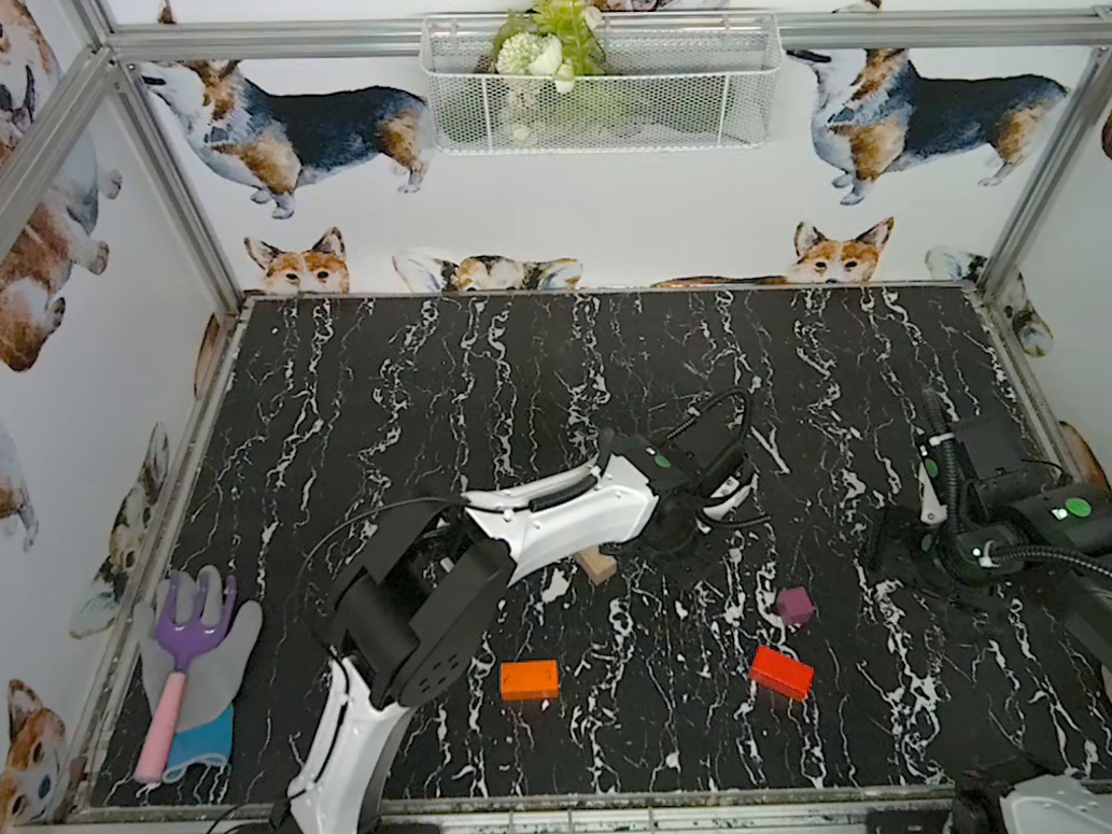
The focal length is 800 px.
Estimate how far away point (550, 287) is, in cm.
128.0
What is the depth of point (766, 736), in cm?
83.3
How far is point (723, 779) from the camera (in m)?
0.81
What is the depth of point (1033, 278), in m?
1.21
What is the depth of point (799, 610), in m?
0.90
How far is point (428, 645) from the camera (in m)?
0.51
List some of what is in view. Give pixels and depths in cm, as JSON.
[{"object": "orange block", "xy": [522, 681], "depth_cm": 85.1}]
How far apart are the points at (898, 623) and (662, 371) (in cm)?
44.3
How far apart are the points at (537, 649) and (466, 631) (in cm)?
40.6
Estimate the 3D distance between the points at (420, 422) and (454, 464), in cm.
8.8
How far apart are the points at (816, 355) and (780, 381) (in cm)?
7.7
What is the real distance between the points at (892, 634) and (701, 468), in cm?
35.0
